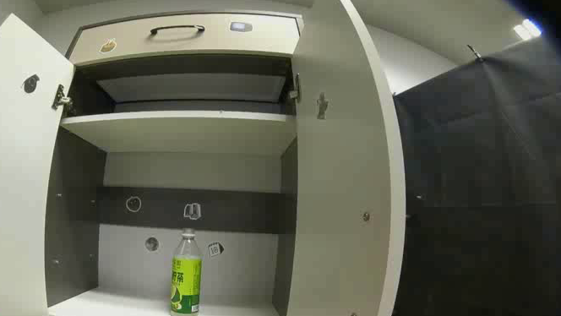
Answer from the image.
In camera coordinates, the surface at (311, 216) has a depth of 0.390 meters.
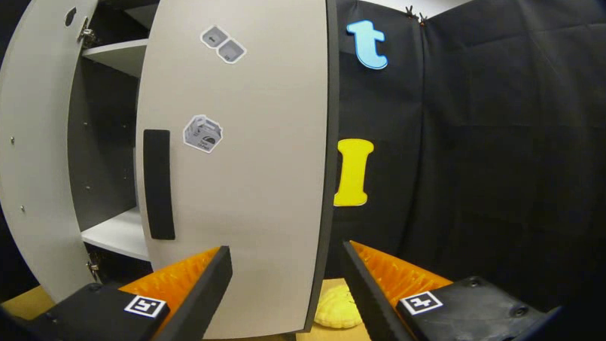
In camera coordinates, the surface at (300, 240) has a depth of 0.366 meters.
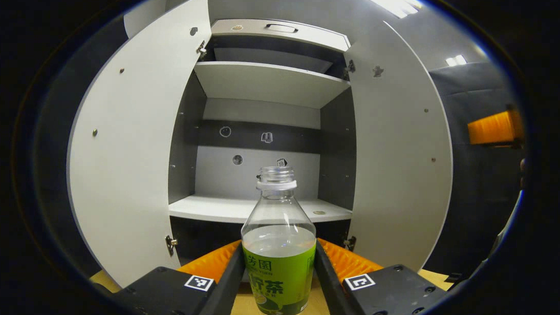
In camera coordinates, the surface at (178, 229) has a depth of 0.342 meters.
